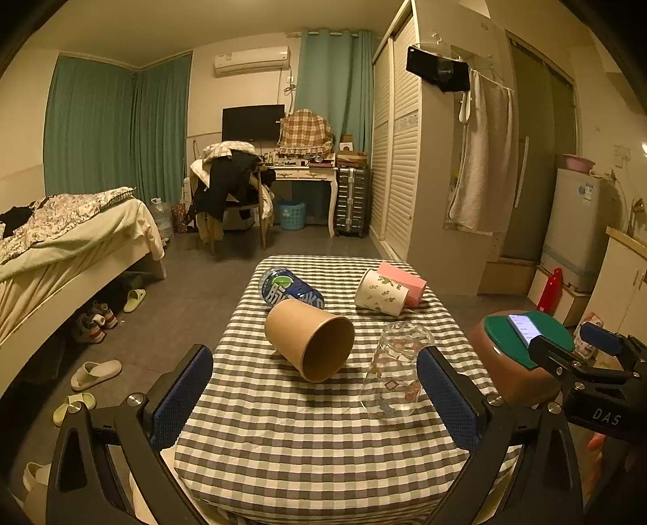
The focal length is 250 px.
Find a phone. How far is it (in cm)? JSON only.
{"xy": [524, 327], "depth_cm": 41.8}
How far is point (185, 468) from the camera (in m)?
0.163
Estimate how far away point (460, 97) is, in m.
0.966
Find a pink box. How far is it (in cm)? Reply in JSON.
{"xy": [403, 278], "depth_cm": 44.4}
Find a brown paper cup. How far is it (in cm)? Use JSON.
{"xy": [322, 339], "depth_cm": 32.5}
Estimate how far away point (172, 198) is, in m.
2.888
